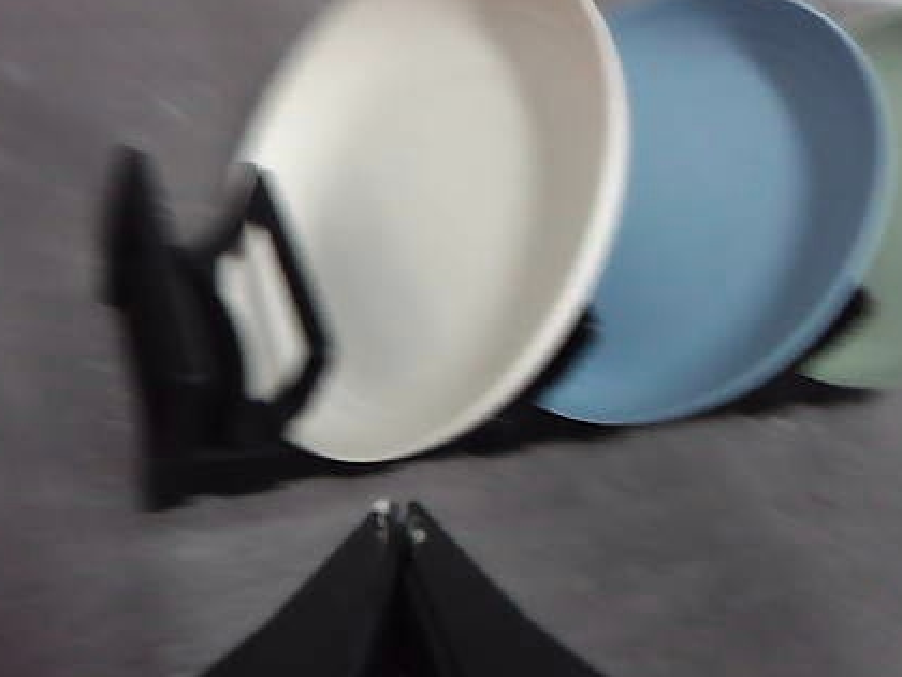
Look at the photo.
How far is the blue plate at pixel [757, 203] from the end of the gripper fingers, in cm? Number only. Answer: 34.0
